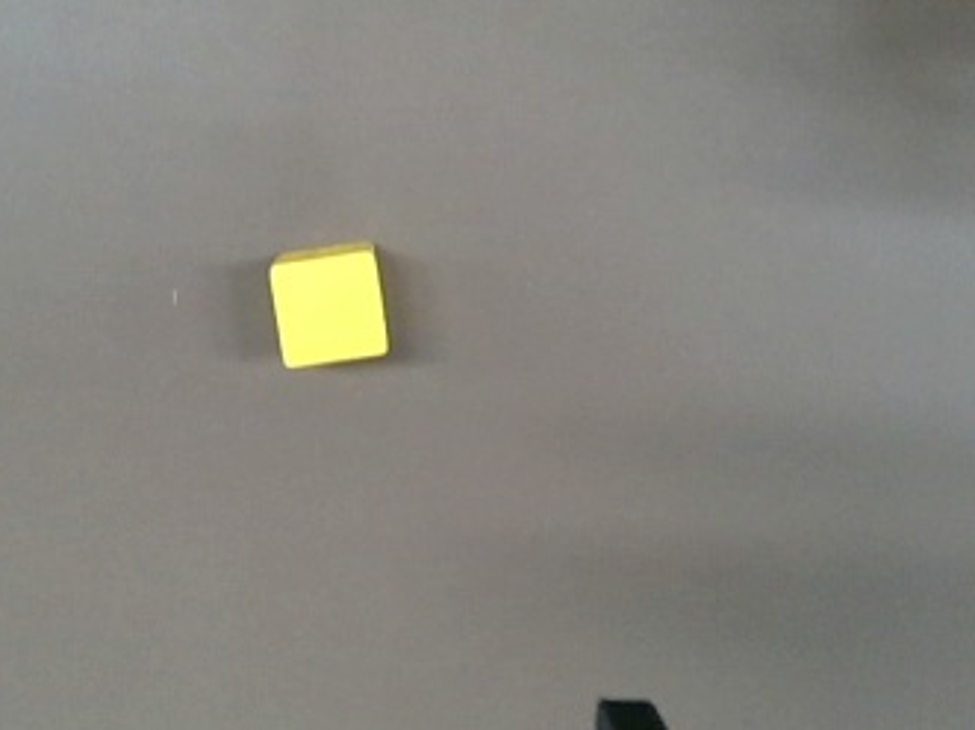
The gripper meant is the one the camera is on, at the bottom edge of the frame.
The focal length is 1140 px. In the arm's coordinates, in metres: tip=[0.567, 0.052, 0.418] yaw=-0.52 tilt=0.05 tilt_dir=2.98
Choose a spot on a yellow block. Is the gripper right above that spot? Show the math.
Yellow block: pixel (328, 292)
Spot straight below the gripper: (349, 337)
Error right in the picture: about -0.009 m
Error up in the picture: about 0.021 m
Picture right, in the arm's axes = (cos(yaw), sin(yaw)) = (cos(-0.52), sin(-0.52)) = (0.868, -0.497)
Picture up, in the arm's axes = (-sin(yaw), cos(yaw)) = (0.497, 0.868)
Move = error right * picture right + error up * picture up = -0.009 * (0.868, -0.497) + 0.021 * (0.497, 0.868) = (0.003, 0.023) m
Target = tip + move = (0.567, 0.052) + (0.003, 0.023) = (0.570, 0.075) m
Length of the move = sqrt(0.003^2 + 0.023^2) = 0.023 m
Lined up (within 0.02 m)? 0.023 >= 0.02, so no
